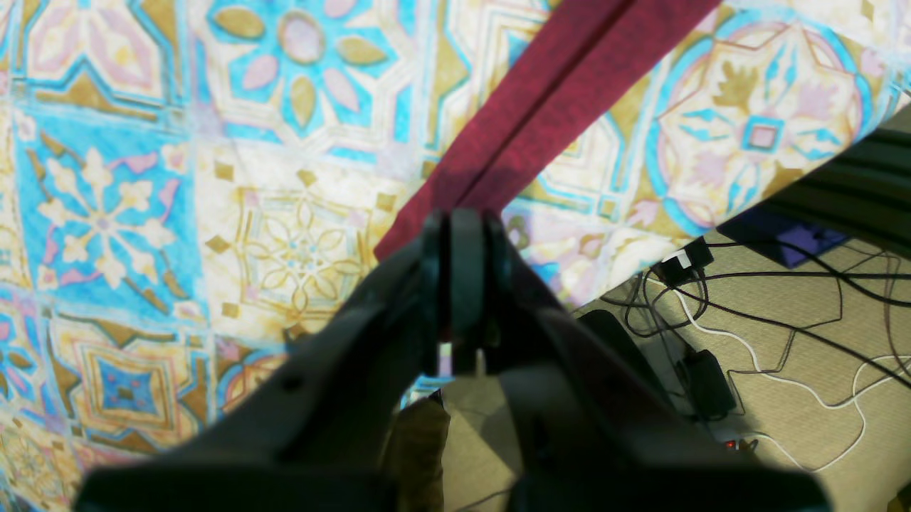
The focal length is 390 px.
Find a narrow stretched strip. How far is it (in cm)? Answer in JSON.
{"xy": [562, 93], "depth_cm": 14.0}
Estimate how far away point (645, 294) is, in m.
0.999
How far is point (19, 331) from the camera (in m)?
0.195
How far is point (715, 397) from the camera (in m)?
1.029
